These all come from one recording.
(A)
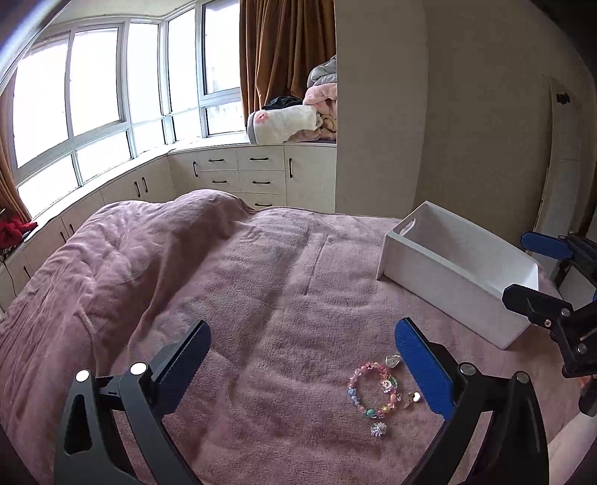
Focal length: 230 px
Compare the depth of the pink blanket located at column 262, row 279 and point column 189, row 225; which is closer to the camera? pink blanket located at column 262, row 279
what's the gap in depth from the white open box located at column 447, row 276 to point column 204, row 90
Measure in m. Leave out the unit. 1.374
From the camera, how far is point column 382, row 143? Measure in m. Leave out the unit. 0.844
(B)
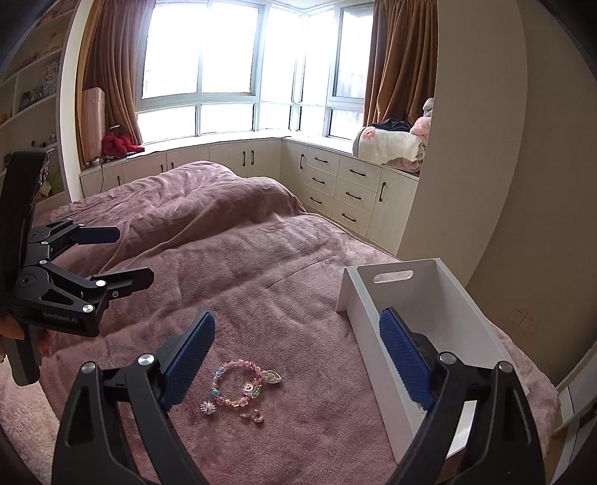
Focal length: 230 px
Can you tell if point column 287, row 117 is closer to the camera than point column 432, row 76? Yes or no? No.
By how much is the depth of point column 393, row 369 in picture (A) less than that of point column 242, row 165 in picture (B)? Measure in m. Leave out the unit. 1.574
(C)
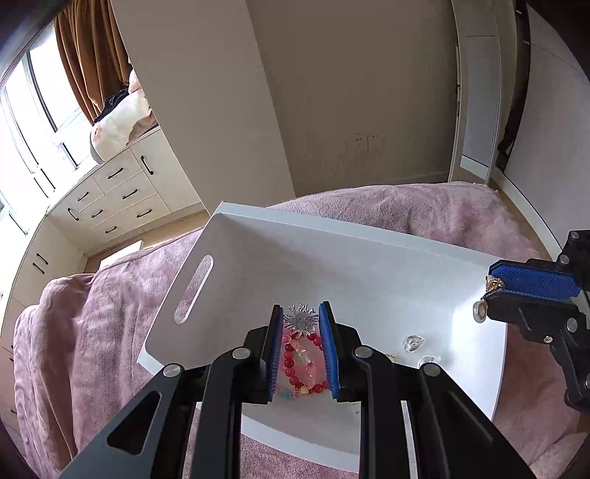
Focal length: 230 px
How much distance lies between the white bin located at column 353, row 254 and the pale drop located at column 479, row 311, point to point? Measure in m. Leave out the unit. 0.133
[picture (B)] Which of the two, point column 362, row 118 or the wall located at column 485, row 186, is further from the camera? point column 362, row 118
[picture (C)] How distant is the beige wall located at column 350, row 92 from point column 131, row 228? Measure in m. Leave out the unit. 1.511
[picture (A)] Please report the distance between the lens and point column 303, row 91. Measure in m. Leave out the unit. 1.391
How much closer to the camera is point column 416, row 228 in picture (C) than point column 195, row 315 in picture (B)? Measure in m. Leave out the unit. 0.072
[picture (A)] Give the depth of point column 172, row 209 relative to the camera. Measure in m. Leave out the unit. 0.518
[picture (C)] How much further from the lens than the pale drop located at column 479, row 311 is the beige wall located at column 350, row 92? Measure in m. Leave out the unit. 0.614
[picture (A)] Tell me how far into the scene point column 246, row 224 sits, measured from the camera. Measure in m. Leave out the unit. 0.543
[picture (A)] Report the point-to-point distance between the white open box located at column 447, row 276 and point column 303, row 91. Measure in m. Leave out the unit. 1.691
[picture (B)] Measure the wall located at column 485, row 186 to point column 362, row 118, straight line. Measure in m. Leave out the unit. 1.620
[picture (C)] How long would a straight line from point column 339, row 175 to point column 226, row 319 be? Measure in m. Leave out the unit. 0.914
